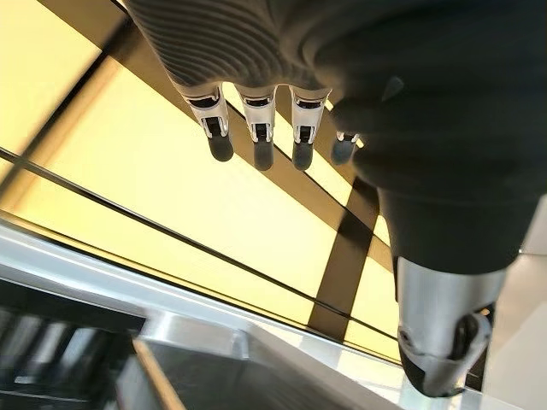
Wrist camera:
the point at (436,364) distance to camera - 3.9 inches
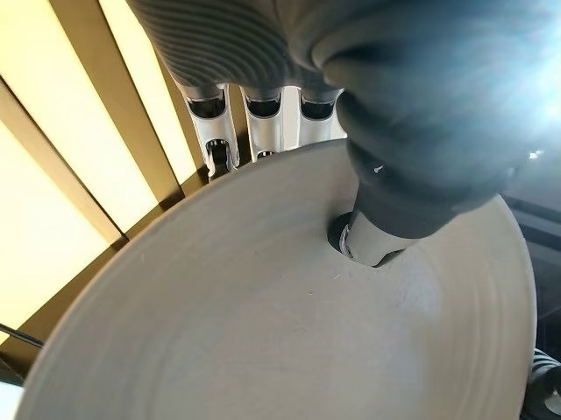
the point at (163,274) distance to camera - 3.4 inches
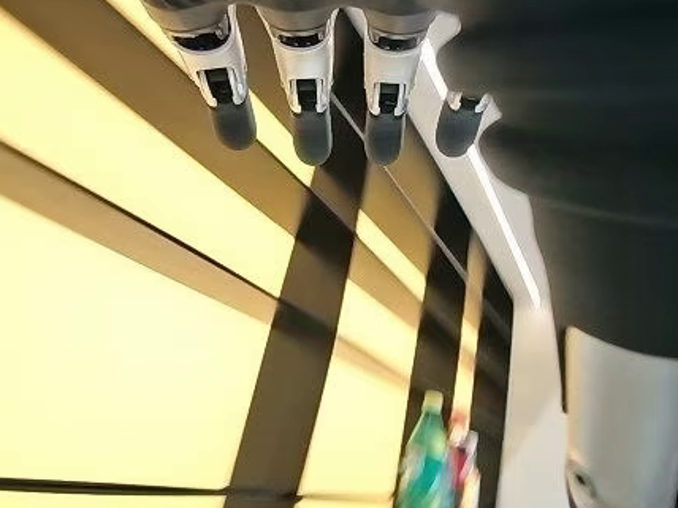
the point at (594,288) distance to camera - 3.7 inches
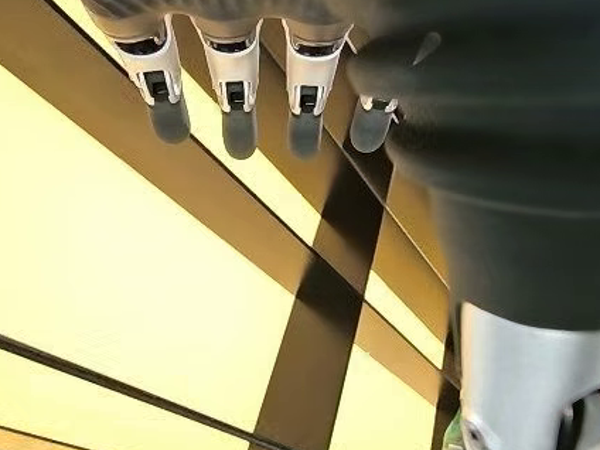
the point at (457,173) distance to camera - 2.8 inches
